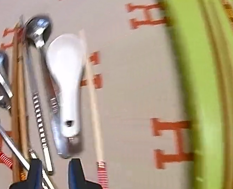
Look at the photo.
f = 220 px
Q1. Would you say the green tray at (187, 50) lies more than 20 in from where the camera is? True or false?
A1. false

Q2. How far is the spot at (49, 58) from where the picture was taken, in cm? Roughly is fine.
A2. 22 cm

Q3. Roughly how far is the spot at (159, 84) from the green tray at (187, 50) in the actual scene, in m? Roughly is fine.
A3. 0.05 m

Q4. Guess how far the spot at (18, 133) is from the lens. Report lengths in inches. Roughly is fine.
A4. 7 in

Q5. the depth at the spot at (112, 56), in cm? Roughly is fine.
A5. 22 cm

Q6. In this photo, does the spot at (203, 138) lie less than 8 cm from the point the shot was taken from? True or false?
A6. false

